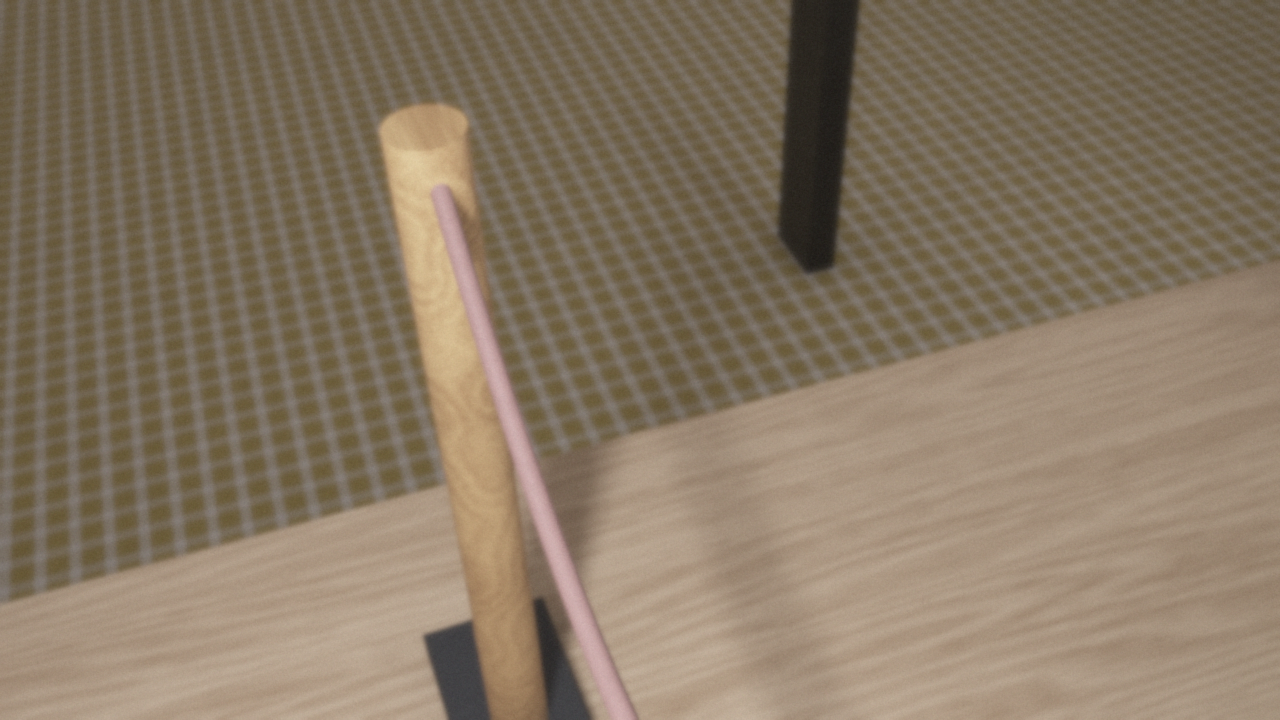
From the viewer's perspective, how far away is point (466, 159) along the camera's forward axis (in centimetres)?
32.1

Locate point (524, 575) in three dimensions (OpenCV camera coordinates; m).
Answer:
(-0.040, 0.074, 0.434)

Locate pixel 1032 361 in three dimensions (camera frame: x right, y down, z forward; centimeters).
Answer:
(20.8, 0.1, 66.9)

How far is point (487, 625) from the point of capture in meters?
0.443

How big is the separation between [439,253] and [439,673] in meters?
0.244

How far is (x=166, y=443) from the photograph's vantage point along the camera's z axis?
166.9cm

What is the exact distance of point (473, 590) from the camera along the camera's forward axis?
432 mm

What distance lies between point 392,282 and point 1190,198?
4.165ft

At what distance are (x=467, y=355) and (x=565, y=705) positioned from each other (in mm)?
203

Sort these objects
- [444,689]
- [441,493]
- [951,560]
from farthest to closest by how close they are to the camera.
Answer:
[441,493] > [951,560] > [444,689]

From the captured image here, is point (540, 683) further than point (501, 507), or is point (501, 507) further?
point (540, 683)

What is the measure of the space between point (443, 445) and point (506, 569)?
0.196 ft

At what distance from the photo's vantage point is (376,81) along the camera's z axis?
2363 mm

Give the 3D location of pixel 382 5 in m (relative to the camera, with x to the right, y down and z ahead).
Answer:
(-0.530, -0.729, 2.593)

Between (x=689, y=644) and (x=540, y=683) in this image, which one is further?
(x=689, y=644)

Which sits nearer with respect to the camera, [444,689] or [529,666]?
[529,666]

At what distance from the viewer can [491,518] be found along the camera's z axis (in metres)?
0.404

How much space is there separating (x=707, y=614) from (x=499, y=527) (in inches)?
6.81

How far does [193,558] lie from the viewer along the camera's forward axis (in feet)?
1.916

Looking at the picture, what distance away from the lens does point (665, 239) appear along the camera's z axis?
1974mm

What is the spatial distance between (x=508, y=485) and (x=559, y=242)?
1.593 metres

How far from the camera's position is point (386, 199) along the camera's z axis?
207.5cm

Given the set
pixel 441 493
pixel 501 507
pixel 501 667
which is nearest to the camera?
pixel 501 507
